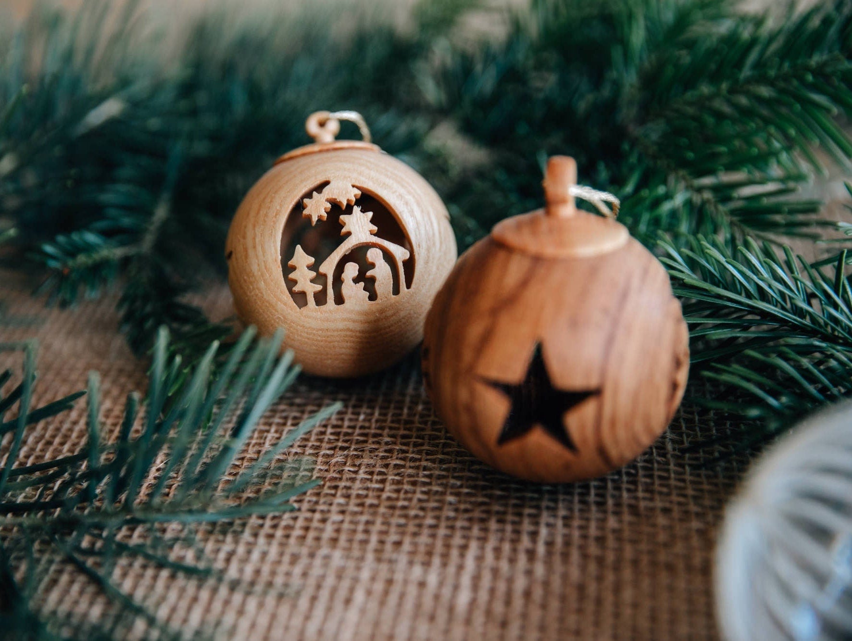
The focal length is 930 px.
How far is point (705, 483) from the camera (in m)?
0.213
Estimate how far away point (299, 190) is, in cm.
23.3
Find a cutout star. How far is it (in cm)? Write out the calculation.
Position in the image: (538, 403)
Edges: (482, 378), (576, 446)
Apparent size = √((576 - 482)² + (446 - 378)²) = 116 px
Physical size ≈ 2.6 cm
Depth = focal length × physical size / apparent size = 930 × 2.6 / 116 = 20.8 cm
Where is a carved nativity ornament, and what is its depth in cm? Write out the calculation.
Position in the image: (338, 253)
Edges: (333, 115), (346, 376)
Apparent size = √((346 - 333)² + (376 - 115)²) = 261 px
Physical size ≈ 6.7 cm
Depth = focal length × physical size / apparent size = 930 × 6.7 / 261 = 23.9 cm
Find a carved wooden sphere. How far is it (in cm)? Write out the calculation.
Position in the image: (556, 344)
Edges: (548, 482), (566, 159)
Apparent size = √((566 - 548)² + (482 - 159)²) = 324 px
Physical size ≈ 6.7 cm
Depth = focal length × physical size / apparent size = 930 × 6.7 / 324 = 19.2 cm
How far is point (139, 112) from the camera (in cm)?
31.4
